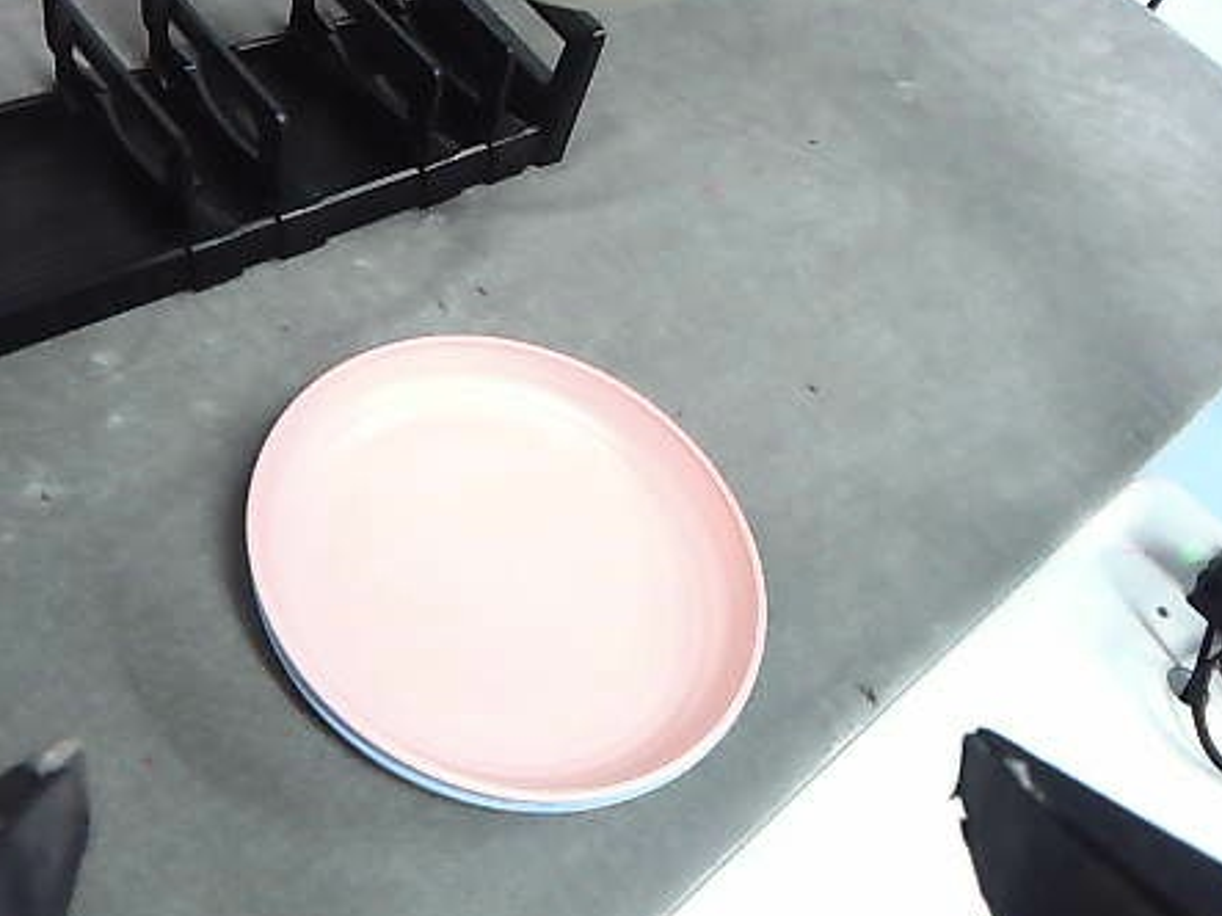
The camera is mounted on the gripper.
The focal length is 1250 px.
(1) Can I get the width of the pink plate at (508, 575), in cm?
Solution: About 19.9 centimeters, judging by the image.
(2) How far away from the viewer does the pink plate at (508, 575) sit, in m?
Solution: It's roughly 0.486 meters from the lens.
